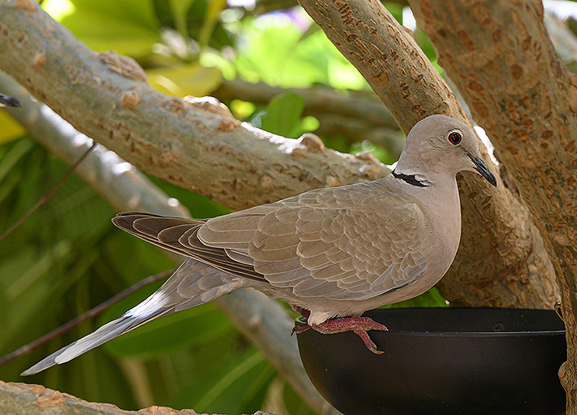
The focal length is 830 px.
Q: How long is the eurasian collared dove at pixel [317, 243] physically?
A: 290 mm
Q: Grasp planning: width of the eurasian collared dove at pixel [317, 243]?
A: 99 mm
